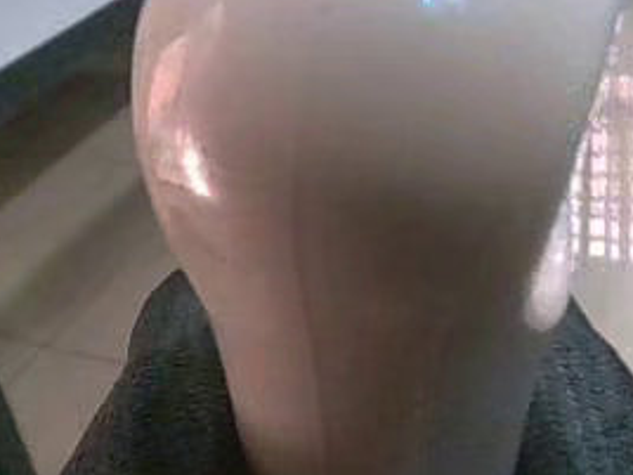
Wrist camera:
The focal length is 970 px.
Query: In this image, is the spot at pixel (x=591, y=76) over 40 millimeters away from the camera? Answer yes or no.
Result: yes
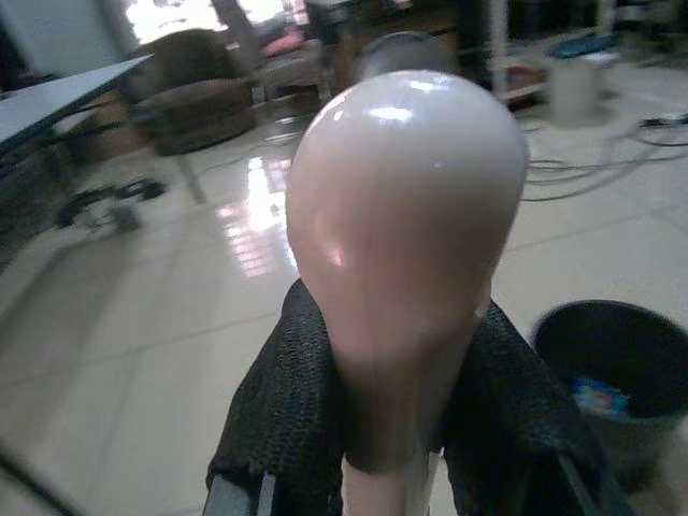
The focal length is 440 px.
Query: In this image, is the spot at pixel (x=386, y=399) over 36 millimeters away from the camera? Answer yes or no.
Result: yes
